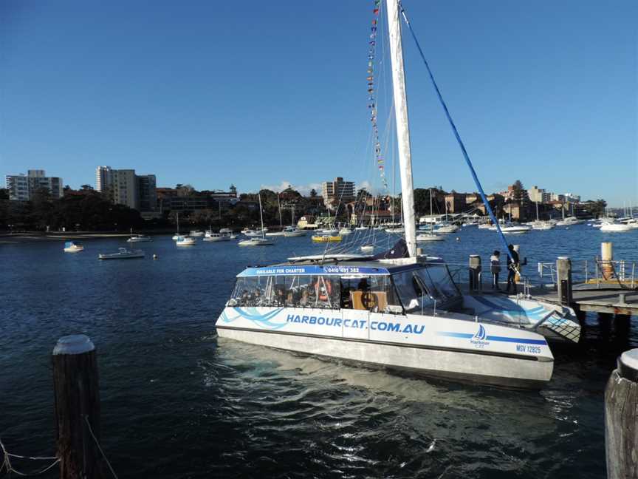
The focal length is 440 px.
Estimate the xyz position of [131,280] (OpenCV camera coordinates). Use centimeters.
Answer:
(-1927, 422, 4534)

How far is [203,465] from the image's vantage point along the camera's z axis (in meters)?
9.17

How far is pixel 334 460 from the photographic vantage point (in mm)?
9172

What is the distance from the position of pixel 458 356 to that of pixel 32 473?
10408 millimetres

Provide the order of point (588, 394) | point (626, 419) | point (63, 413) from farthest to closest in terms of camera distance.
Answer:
point (588, 394)
point (63, 413)
point (626, 419)

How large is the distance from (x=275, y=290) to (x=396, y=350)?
5.36 meters

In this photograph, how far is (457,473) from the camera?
851 cm

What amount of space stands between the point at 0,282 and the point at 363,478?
52260 millimetres

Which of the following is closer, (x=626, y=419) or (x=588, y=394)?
(x=626, y=419)

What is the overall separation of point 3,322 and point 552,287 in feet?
95.5

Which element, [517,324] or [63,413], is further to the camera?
[517,324]

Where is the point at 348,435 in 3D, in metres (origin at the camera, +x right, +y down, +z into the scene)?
(0.69, 4.51, 10.17)

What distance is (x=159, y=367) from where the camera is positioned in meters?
15.8

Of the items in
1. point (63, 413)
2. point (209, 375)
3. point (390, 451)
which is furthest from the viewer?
point (209, 375)

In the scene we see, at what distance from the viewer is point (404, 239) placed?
17.2m

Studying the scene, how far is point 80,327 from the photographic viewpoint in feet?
77.9

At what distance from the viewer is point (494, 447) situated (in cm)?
938

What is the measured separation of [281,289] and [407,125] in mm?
7788

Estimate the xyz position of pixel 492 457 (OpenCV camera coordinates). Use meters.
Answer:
(3.56, 4.45, 9.01)

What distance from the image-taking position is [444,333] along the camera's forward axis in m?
12.4

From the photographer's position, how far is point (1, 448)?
31.7ft

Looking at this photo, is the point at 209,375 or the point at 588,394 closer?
the point at 588,394

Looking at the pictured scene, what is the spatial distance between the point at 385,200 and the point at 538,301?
14.5 meters
